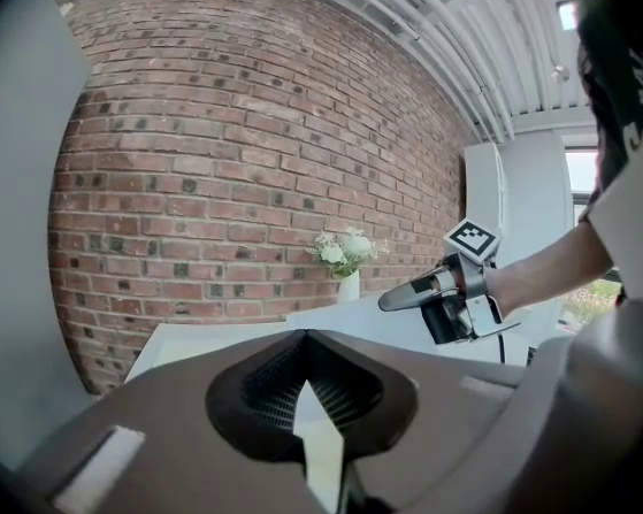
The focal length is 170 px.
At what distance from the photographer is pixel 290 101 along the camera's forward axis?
0.467 m

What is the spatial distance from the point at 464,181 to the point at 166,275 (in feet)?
6.772

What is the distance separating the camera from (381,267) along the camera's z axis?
2.599ft

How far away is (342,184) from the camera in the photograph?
618 millimetres

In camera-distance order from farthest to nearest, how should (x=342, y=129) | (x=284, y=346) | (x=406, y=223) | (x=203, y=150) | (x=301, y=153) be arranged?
(x=406, y=223) → (x=342, y=129) → (x=301, y=153) → (x=203, y=150) → (x=284, y=346)

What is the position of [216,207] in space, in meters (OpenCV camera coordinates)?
(-0.293, -0.138, 0.428)

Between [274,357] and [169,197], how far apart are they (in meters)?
0.523

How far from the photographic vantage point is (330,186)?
1.955ft

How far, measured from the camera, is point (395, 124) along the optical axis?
2.384ft

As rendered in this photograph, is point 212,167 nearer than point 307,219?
Yes

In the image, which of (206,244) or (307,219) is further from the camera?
(307,219)

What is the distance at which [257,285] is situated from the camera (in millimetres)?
522

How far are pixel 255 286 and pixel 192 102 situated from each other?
61.0 cm

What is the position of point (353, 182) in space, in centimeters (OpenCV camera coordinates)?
(12.9, -29.2, 64.3)

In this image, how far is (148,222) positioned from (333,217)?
58.2cm

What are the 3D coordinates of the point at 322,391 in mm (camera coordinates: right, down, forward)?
(2, 83, 93)

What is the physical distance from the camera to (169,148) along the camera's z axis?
1.077 ft

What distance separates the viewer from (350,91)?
57.2 centimetres

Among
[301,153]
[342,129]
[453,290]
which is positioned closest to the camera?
[453,290]

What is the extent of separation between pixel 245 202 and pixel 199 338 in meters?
0.407

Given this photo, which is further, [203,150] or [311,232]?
[311,232]

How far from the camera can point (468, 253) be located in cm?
19.0

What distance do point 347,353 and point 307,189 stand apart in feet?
1.808
